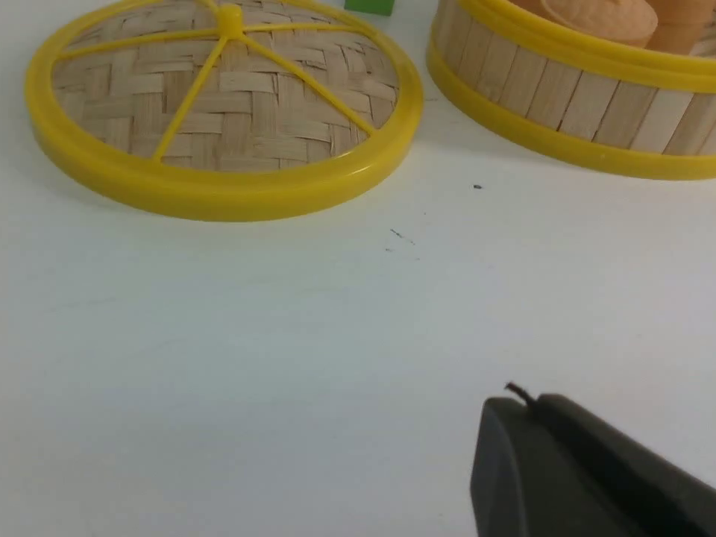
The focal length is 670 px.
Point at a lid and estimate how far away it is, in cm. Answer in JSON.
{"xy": [230, 94], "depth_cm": 34.1}
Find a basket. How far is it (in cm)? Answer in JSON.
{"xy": [614, 107], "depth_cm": 34.0}
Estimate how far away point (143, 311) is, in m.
0.269
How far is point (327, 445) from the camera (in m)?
0.231
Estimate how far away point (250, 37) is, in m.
0.367
